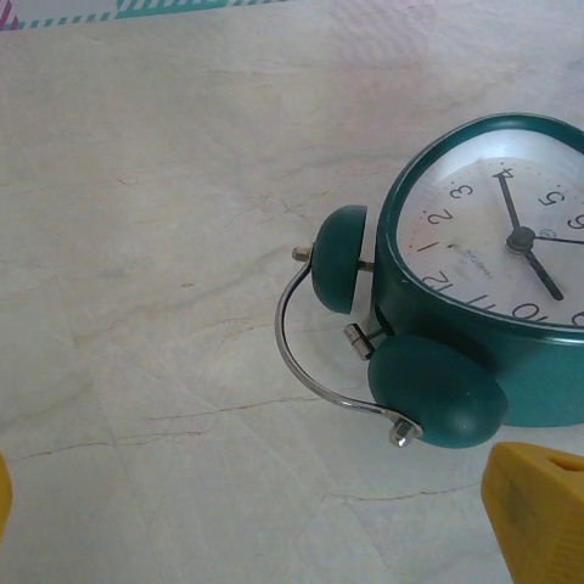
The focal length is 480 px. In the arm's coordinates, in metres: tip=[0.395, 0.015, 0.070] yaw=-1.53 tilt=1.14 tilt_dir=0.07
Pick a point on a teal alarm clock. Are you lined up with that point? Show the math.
Teal alarm clock: pixel (500, 305)
Going straight down, the gripper lands at: (257, 541)
Offset right in the image ≈ 0.064 m
Offset up in the image ≈ 0.041 m
Image right, in the arm's axes = (cos(yaw), sin(yaw)) = (cos(-1.53), sin(-1.53)) = (0.041, -0.999)
Image up, in the arm's axes = (-sin(yaw), cos(yaw)) = (0.999, 0.041)
Move = offset right * image right + offset up * image up = 0.064 * (0.041, -0.999) + 0.041 * (0.999, 0.041) = (0.044, -0.062) m
New position = tip + move = (0.395, 0.015) + (0.044, -0.062) = (0.439, -0.047) m
Length of the move = sqrt(0.044^2 + (-0.062)^2) = 0.076 m
Lined up (within 0.02 m)? 0.076 >= 0.02, so no
